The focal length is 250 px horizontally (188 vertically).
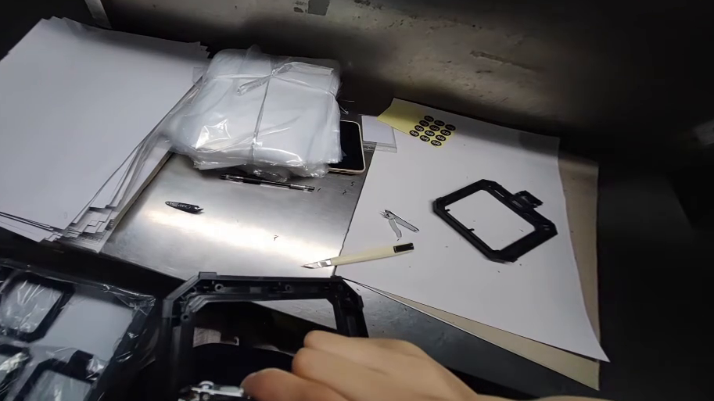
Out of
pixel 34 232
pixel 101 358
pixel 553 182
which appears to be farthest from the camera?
pixel 553 182

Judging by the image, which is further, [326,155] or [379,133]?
[379,133]

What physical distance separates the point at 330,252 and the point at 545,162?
48.2 cm

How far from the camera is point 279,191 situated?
0.387 m

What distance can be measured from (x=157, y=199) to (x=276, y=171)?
189mm

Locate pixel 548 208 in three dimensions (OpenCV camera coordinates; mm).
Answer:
(274, 18, 580)

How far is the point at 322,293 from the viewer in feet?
0.602

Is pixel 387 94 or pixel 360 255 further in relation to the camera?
pixel 387 94

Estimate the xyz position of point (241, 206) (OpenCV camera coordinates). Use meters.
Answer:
(-0.158, 0.011, 0.343)

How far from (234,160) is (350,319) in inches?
11.06

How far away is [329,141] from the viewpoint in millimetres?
386

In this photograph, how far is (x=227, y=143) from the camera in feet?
1.019

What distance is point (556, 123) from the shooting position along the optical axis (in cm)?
68.0

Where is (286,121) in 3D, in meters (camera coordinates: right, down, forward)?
(-0.092, -0.151, 0.354)

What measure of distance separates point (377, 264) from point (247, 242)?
0.596 ft

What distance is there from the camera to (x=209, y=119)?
313 mm

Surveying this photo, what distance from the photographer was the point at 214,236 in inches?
11.75

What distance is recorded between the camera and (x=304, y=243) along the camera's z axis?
1.167 feet

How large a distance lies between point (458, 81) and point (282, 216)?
448mm

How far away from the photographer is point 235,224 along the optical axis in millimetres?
321

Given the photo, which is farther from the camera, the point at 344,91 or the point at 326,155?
the point at 344,91

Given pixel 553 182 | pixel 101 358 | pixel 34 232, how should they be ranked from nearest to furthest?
pixel 34 232 → pixel 101 358 → pixel 553 182

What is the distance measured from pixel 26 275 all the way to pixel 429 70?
94.9 centimetres
